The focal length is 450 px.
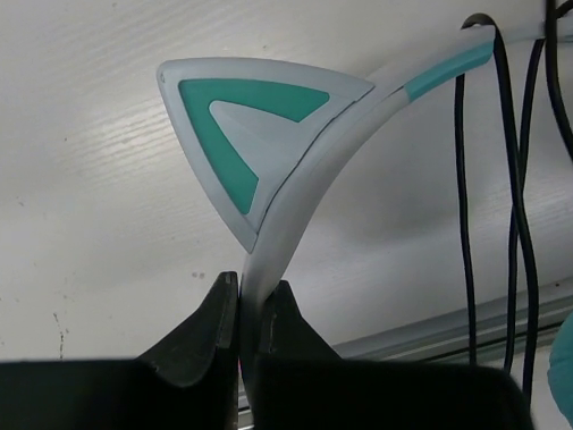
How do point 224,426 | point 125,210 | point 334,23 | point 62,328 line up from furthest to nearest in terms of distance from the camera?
point 62,328 > point 125,210 > point 334,23 > point 224,426

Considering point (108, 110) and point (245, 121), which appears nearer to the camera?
point (245, 121)

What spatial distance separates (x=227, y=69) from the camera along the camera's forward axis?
10.9 cm

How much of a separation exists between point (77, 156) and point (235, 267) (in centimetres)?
12.9

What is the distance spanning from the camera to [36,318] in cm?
32.6

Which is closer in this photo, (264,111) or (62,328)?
(264,111)

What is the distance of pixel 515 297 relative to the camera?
30.6 centimetres

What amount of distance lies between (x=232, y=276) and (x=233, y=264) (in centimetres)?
17.1

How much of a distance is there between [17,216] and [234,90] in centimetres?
26.6

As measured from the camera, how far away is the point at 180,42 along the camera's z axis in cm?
27.3

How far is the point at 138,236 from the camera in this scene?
30.6cm

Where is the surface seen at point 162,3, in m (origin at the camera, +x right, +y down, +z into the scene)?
(-0.074, -0.126, 0.268)

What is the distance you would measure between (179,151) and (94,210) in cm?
7.4

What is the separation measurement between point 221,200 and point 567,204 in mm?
261

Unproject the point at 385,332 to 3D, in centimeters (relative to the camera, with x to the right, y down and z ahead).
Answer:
(7.1, 8.5, 31.8)

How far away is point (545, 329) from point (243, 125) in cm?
29.4

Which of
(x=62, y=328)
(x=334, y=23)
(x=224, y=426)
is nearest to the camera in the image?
(x=224, y=426)

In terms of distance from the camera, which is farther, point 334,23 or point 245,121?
point 334,23

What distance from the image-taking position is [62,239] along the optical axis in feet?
1.015

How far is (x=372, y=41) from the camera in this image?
26.8 centimetres

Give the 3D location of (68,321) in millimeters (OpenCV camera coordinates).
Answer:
(-164, 80, 326)

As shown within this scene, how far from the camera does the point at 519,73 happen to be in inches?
10.59

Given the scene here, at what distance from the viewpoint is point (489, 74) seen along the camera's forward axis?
0.270 meters
